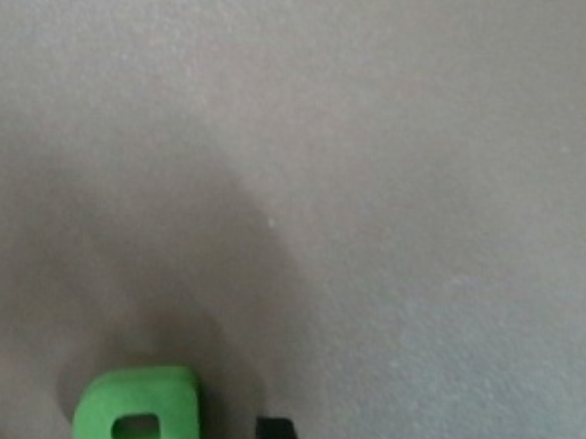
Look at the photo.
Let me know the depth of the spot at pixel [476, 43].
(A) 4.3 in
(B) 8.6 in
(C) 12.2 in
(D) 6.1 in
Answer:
D
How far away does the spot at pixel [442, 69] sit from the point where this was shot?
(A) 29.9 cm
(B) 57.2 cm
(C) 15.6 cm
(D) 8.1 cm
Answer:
C
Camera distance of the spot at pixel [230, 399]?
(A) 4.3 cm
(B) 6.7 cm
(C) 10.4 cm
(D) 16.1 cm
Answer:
D
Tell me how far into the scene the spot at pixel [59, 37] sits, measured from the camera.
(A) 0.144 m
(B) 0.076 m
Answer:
A
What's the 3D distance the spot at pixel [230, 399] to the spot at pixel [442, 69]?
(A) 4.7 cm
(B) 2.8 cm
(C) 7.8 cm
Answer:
C
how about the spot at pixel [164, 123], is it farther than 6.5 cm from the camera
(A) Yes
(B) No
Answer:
A
